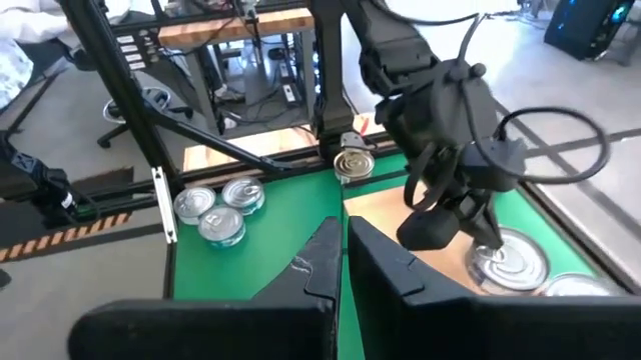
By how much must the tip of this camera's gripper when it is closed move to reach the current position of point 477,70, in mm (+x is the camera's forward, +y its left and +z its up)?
(176, -128, 115)

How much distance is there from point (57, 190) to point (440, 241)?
29.20 inches

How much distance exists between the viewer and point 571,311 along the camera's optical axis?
3.6cm

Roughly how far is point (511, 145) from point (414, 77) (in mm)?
119

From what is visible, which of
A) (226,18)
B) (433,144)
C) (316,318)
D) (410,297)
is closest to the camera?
(316,318)

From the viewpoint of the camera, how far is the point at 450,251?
0.432 metres

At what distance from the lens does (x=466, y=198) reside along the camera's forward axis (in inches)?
14.16

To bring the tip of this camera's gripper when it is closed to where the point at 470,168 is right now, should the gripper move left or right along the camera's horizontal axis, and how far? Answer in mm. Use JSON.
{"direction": "right", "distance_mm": 146}

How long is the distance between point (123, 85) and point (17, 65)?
3.354 m

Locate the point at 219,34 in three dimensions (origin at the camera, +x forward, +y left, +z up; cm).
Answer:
(151.2, 46.1, 67.8)

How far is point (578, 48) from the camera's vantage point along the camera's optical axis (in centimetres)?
275.5

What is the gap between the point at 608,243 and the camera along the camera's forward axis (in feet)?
5.010

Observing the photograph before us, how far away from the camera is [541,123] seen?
2209mm

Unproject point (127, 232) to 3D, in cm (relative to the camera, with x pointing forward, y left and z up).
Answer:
(172.4, 101.6, -28.0)

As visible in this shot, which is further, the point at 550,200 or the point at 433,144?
the point at 550,200

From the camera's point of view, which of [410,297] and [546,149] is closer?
[410,297]

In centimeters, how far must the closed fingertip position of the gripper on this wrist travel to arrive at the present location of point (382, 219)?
37.8

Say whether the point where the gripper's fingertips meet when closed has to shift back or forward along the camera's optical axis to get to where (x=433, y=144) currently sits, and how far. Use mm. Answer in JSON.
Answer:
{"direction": "forward", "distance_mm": 212}

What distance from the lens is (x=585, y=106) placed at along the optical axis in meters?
2.302

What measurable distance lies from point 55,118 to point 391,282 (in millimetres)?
3324

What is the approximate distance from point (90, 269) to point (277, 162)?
138.0cm

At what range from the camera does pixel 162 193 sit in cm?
65.5

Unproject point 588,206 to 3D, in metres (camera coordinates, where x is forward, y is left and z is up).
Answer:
(1.687, -1.409, -0.139)

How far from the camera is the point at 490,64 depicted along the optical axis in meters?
2.836

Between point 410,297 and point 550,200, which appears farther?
point 550,200

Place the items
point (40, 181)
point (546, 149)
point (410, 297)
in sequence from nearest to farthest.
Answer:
point (410, 297), point (40, 181), point (546, 149)

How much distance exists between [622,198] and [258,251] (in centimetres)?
203.2
